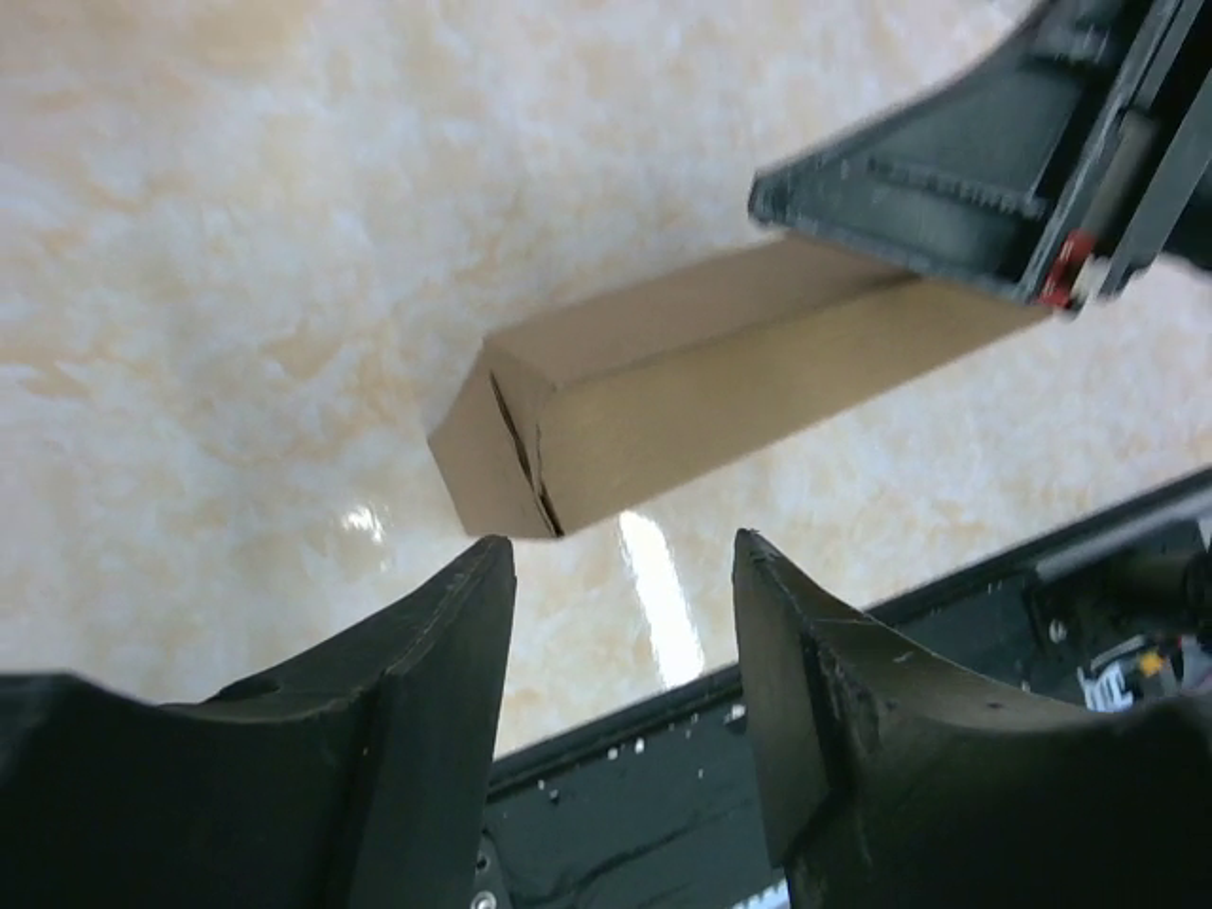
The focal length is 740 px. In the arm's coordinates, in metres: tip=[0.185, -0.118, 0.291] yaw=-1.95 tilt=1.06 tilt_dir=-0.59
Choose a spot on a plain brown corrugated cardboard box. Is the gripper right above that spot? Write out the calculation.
Plain brown corrugated cardboard box: pixel (603, 402)
Going straight down, the gripper lands at: (449, 564)
Gap right in the image ≈ 0.023 m
Gap up in the image ≈ 0.049 m
Image right, in the arm's axes = (cos(yaw), sin(yaw)) = (cos(-1.95), sin(-1.95)) = (-0.370, -0.929)
Image up, in the arm's axes = (-sin(yaw), cos(yaw)) = (0.929, -0.370)
Move = gap right × image right + gap up × image up = 0.023 × (-0.370, -0.929) + 0.049 × (0.929, -0.370) = (0.037, -0.039) m
Target = tip + move = (0.185, -0.118) + (0.037, -0.039) = (0.222, -0.157) m
Distance to move = √(0.037² + (-0.039)²) = 0.054 m
Lined up (within 0.02 m)? 0.054 ≥ 0.02, so no
